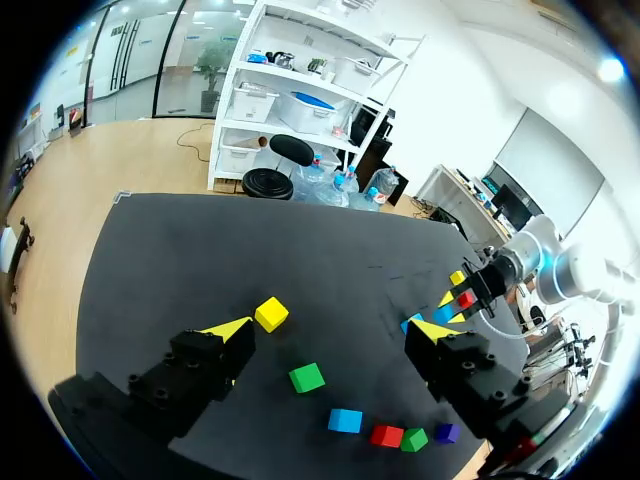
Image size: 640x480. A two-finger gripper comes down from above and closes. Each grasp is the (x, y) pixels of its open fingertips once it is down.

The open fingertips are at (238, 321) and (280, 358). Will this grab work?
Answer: No

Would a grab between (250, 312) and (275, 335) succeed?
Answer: Yes

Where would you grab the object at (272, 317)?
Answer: [[256, 304], [284, 331]]

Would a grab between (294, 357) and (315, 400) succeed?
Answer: Yes

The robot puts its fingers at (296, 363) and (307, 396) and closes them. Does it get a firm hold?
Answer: Yes

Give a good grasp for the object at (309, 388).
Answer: [[285, 386], [321, 372]]

